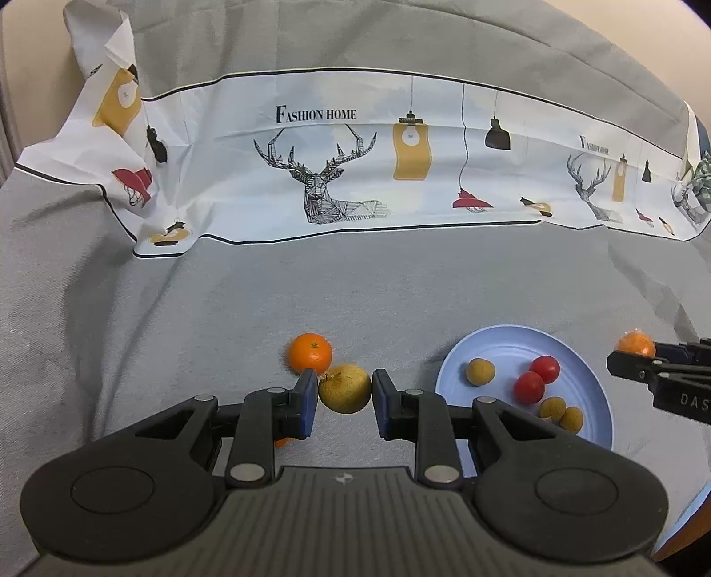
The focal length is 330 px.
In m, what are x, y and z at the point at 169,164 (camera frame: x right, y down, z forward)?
(-0.269, -0.202, 0.420)

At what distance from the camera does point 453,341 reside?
33.5cm

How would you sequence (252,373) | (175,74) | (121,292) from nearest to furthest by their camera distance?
1. (252,373)
2. (121,292)
3. (175,74)

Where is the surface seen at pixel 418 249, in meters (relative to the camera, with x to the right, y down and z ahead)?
(0.095, -0.063, 0.429)

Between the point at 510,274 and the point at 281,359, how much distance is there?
0.32 meters

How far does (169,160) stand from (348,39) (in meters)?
0.33

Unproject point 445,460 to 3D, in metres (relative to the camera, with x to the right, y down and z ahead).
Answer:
(0.022, 0.036, 0.065)

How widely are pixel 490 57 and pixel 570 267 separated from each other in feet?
1.28

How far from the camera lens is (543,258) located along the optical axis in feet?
1.45

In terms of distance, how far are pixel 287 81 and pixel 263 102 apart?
48 mm

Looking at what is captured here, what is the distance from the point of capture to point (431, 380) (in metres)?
0.30

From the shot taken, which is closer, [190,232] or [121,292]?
[121,292]

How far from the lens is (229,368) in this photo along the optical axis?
0.29 m

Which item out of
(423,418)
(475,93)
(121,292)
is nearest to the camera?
(423,418)

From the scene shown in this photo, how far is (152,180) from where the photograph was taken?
0.37 m

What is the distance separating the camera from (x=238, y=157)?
46.0 cm

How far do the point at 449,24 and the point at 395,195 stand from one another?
32.9 cm

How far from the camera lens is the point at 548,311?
1.213 ft

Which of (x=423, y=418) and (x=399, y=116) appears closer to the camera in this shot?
(x=423, y=418)

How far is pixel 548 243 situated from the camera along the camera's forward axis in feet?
1.52

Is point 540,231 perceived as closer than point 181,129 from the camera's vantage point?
No

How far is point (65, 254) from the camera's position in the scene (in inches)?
8.19

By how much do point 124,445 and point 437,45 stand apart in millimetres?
607
